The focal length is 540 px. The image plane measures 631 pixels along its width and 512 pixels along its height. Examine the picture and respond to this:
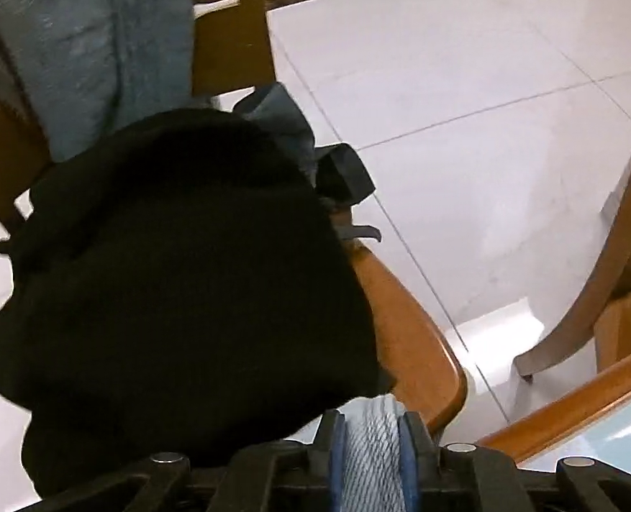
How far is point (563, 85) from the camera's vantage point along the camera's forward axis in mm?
1425

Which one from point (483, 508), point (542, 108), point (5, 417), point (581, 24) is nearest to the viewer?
point (483, 508)

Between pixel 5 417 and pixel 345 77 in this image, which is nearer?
pixel 5 417

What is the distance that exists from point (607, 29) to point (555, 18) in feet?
0.640

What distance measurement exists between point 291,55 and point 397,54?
0.332 m

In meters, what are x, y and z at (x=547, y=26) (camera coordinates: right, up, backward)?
(0.779, 0.811, -1.622)

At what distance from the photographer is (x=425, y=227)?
118.0cm

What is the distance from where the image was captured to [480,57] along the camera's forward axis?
5.027ft

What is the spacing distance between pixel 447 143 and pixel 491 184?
0.565 ft

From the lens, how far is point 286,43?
168.4 cm

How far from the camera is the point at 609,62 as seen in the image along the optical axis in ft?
4.870

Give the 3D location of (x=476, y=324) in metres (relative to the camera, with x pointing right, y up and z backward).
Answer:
(0.317, -0.135, -1.025)

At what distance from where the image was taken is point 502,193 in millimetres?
1210

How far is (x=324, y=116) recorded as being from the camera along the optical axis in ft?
4.713

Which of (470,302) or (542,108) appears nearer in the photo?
(470,302)

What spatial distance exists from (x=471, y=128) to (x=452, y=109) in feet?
0.291

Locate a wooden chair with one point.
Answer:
(401, 326)

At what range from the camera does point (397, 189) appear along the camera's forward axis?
49.39 inches
